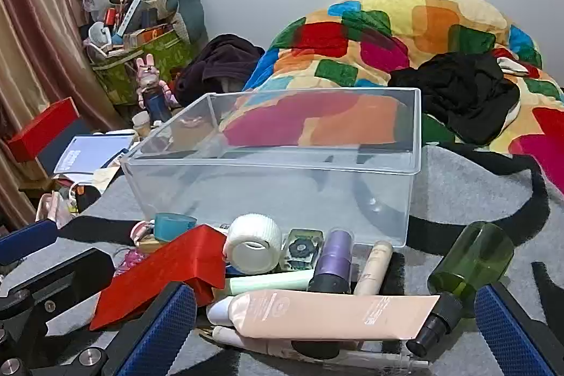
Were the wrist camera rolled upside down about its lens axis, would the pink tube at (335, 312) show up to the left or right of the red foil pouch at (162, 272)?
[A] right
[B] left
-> [B] left
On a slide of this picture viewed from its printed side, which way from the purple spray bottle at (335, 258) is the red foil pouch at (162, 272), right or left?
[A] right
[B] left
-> [B] left
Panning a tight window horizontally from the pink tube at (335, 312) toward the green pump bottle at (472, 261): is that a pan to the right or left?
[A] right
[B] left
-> [A] right
